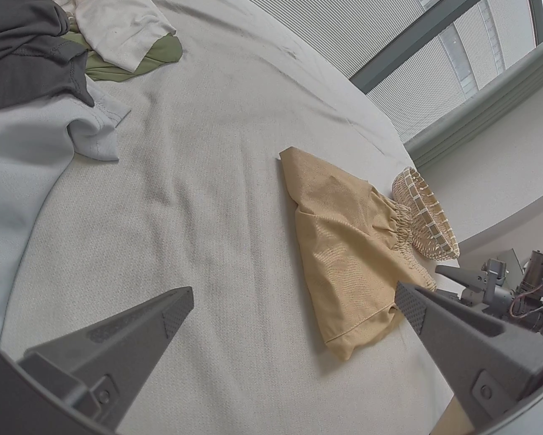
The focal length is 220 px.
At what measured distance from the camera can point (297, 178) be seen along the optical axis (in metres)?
0.257

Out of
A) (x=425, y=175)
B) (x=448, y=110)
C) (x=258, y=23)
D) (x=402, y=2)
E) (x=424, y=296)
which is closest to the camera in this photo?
(x=424, y=296)

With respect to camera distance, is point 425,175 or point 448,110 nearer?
point 448,110

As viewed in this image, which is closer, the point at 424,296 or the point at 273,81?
the point at 424,296

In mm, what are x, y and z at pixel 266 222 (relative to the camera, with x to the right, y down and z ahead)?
(-5, 6, 239)

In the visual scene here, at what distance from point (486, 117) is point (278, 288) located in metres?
2.068

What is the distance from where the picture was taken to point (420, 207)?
0.400m

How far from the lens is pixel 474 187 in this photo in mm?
1359

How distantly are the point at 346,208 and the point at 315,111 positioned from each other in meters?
0.287

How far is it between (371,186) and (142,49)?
39.3cm

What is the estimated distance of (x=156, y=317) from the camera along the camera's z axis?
0.073 metres

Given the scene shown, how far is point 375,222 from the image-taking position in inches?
12.63

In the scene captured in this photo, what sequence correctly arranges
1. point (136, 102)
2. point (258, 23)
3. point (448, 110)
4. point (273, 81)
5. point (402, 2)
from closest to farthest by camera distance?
point (136, 102), point (273, 81), point (258, 23), point (402, 2), point (448, 110)

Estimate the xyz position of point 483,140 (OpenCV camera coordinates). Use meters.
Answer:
(1.805, -0.578, 1.255)

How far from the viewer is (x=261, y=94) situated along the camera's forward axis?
33.7 centimetres

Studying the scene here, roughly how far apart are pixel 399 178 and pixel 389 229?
0.719 ft

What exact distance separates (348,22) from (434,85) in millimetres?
781

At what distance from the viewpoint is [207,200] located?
204mm

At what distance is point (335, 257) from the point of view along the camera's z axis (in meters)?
0.233

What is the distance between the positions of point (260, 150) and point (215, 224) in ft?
0.425

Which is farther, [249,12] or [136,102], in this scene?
[249,12]

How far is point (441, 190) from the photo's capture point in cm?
158.6

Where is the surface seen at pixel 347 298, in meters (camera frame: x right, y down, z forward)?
(0.076, 0.085, 0.213)
